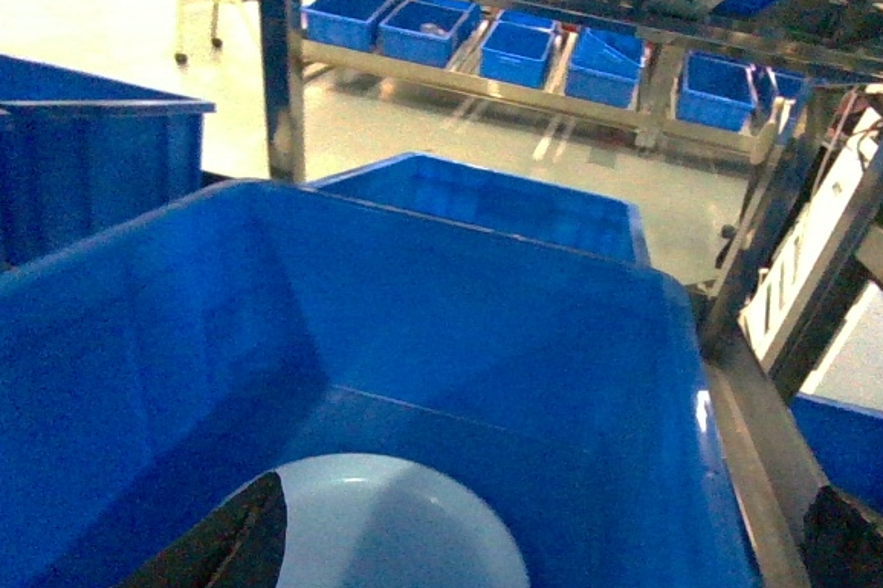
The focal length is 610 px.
- the blue tray at (242, 332) side relative to gripper (left/right): left
